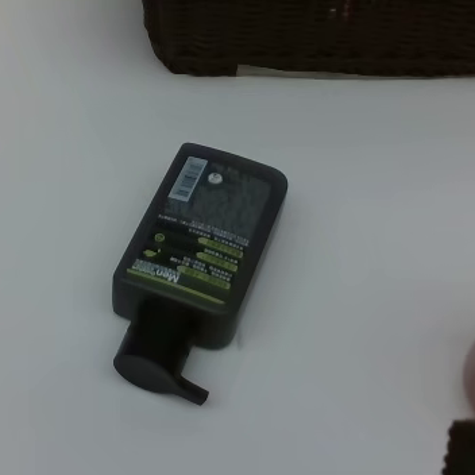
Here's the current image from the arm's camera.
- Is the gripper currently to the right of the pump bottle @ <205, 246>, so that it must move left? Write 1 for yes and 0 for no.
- 0
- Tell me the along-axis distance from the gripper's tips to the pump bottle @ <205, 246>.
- 275 mm
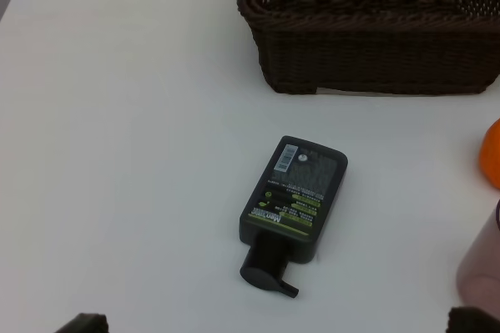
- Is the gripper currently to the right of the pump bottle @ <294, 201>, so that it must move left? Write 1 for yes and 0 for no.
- 0
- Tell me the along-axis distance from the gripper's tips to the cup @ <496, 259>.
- 202 mm
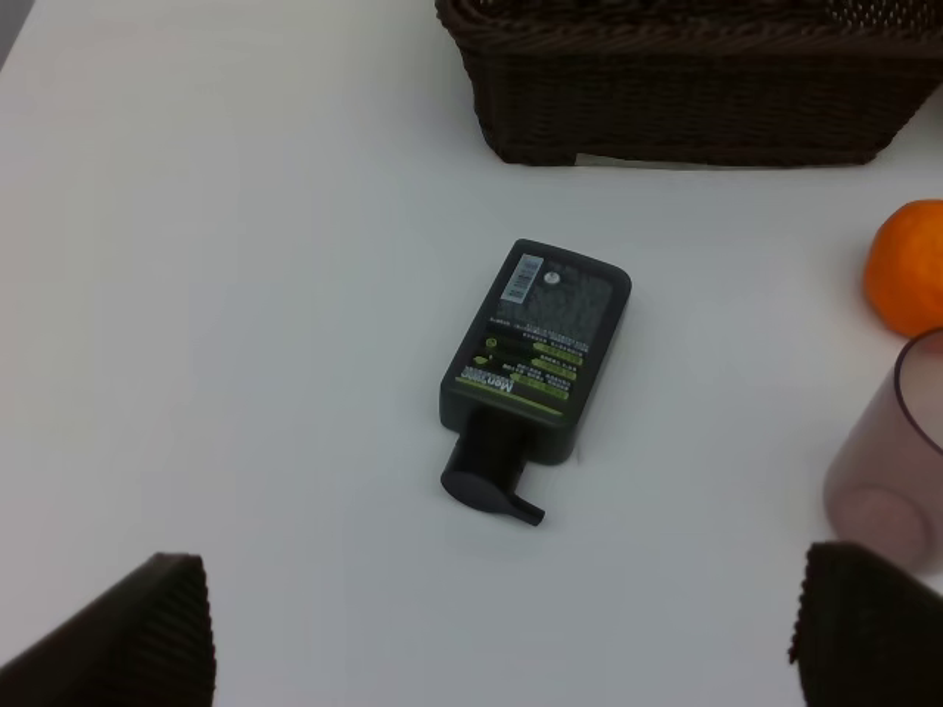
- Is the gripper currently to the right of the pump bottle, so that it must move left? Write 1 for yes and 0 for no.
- 0
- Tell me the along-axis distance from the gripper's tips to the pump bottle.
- 280 mm
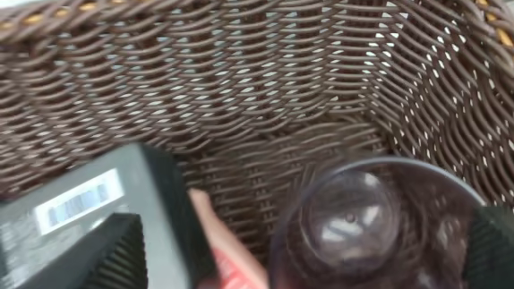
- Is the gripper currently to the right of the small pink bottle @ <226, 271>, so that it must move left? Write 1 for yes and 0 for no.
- 1
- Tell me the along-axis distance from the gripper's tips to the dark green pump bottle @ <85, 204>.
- 60 mm
